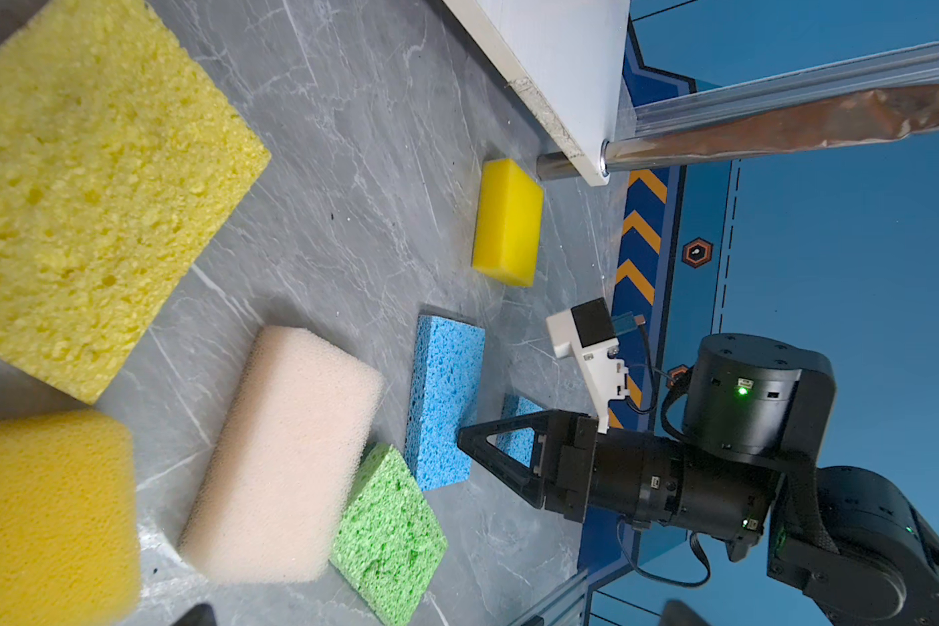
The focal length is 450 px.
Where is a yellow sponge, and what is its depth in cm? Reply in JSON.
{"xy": [29, 217], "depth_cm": 14.1}
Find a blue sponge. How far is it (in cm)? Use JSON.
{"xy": [449, 342], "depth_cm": 33.9}
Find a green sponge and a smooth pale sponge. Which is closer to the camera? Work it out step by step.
Green sponge: at (390, 542), depth: about 29.9 cm
Smooth pale sponge: at (297, 428), depth: about 22.0 cm
Comparison: 22.0 < 29.9
Answer: smooth pale sponge
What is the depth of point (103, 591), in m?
0.16
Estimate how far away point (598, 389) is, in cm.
33.1
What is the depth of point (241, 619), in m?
0.23
